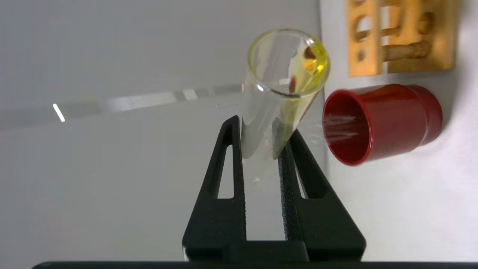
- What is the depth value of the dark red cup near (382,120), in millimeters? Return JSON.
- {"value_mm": 218}
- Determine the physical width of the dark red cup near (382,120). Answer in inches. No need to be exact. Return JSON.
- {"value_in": 3}
